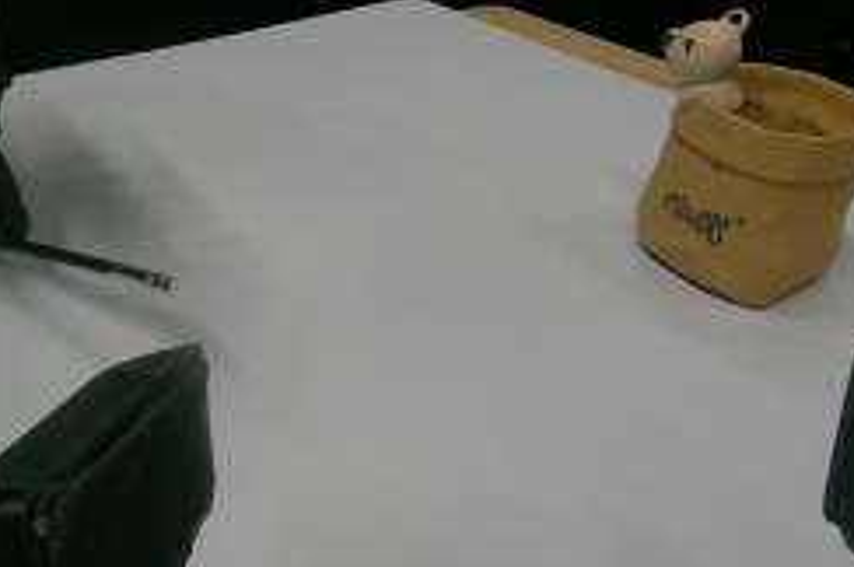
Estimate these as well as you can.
Planning a pinch grasp: is the pouch at pixel (750, 187) narrower than the 40 mm finger gap?
No.
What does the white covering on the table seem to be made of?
It looks like a smooth sheet of paper or something similar.
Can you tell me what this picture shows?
A tan, bag-like container with a little cream-coloured bear figure on its rim stands on a white-covered table, with dark gripper parts showing at the edges of the view.
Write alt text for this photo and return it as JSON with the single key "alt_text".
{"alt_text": "A tan sack-shaped pot with a small pale bear at its rim, on a white surface with dark gripper parts at the edges"}
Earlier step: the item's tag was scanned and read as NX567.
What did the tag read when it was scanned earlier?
The tag read NX567.
